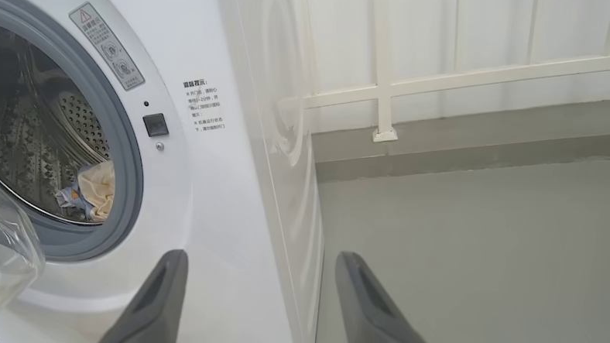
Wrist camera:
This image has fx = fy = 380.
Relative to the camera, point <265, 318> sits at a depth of 0.427 metres.
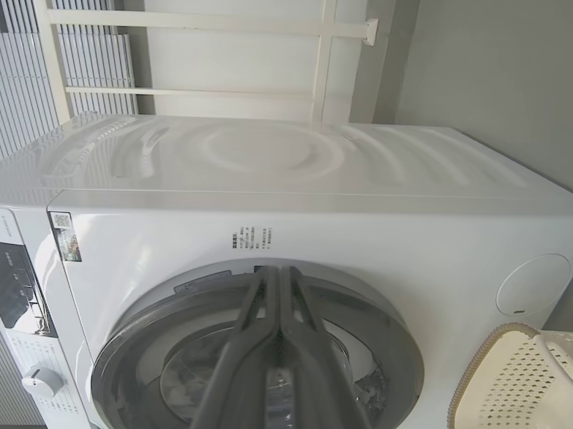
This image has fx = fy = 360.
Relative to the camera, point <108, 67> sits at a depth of 1.001 metres.
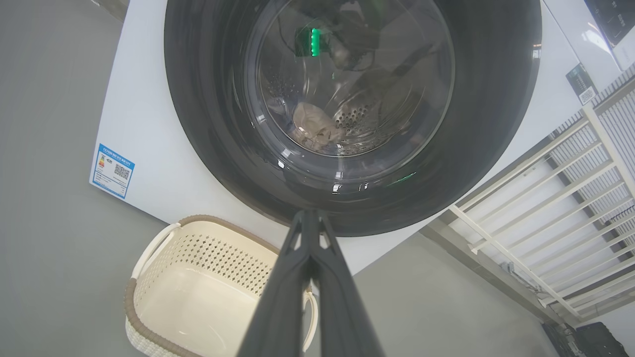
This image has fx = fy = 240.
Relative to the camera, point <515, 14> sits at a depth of 0.246 metres.
